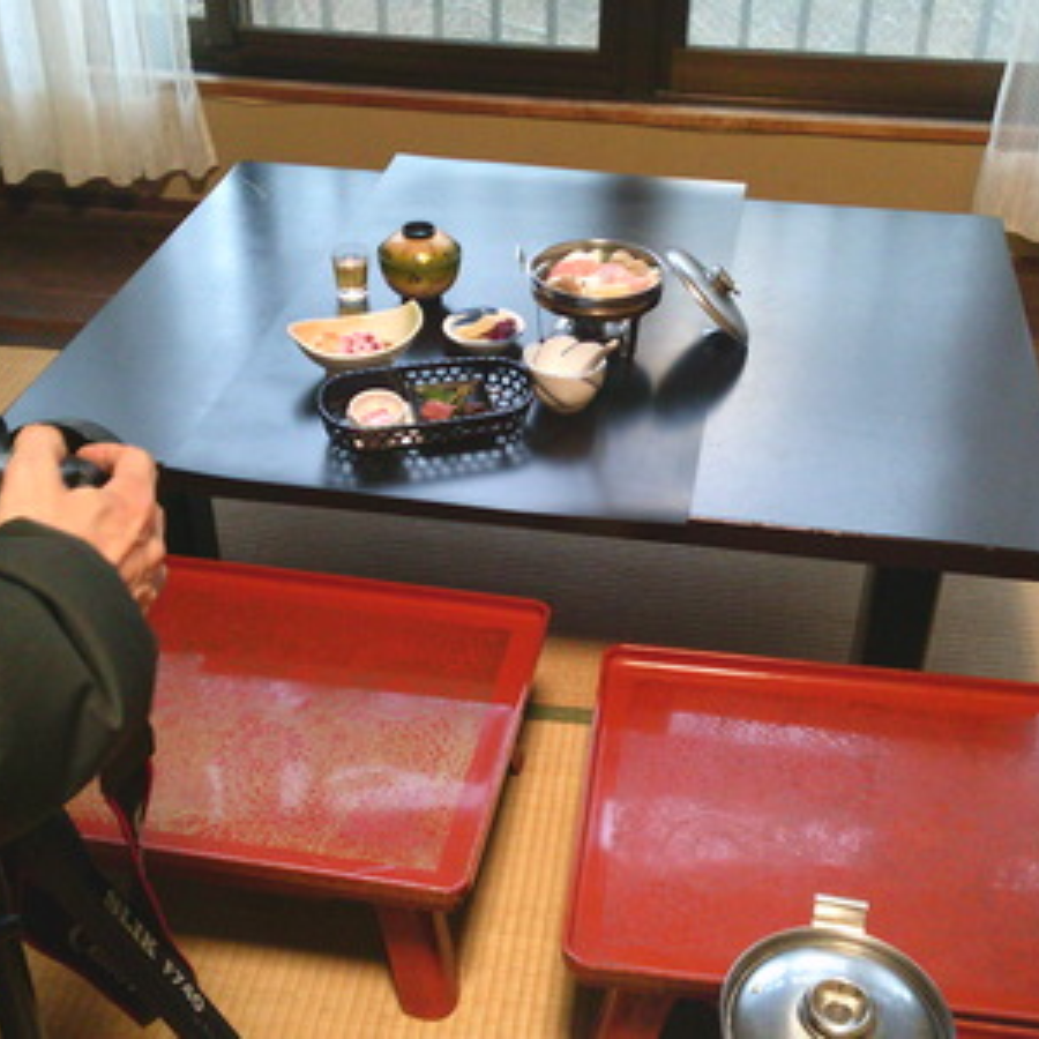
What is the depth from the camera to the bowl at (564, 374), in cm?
165.4
